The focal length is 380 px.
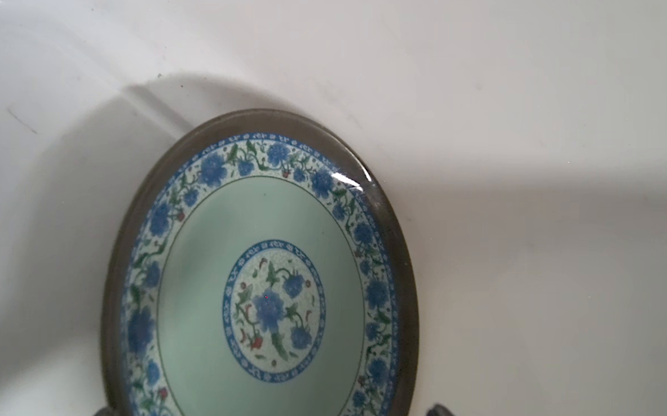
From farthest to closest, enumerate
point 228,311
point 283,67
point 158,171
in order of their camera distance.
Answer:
point 283,67
point 228,311
point 158,171

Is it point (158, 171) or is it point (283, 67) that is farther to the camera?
point (283, 67)

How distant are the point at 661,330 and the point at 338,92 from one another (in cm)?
14.2

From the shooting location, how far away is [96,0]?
0.135 m

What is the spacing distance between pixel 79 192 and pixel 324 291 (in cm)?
11.1

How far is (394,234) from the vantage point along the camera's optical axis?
205mm

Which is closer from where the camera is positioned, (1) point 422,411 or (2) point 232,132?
(2) point 232,132

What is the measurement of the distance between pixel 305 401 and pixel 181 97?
0.132m

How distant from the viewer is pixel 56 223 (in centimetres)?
11.5

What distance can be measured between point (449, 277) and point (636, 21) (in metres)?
0.125

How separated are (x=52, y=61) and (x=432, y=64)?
13.8 centimetres

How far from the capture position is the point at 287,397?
155 millimetres

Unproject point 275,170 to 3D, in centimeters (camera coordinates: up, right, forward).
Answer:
(1.5, -2.7, 16.7)

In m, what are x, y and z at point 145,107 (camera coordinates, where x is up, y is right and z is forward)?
(0.039, -0.077, 0.144)

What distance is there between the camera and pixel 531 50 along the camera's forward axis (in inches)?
5.31

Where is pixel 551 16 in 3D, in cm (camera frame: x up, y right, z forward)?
(5.3, 6.3, 12.5)

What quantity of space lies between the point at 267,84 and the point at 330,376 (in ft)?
0.414

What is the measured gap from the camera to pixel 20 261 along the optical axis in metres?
0.106

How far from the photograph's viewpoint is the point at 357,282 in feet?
0.644

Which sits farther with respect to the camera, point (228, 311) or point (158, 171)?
point (228, 311)

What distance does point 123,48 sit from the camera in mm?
141

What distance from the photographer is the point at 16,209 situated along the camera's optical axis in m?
0.107

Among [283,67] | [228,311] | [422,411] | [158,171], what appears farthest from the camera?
[422,411]
